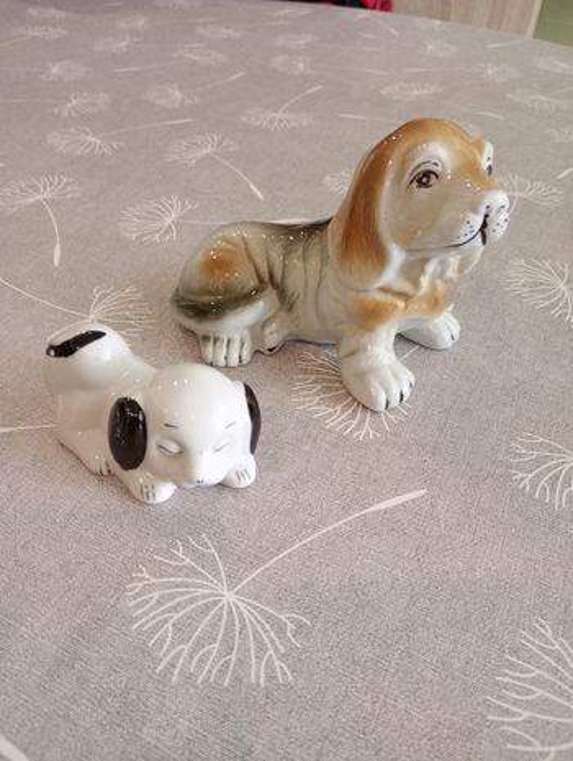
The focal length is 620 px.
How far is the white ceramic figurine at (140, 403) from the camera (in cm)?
25.5
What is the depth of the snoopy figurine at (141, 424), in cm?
25.5
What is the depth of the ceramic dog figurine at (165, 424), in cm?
25.5
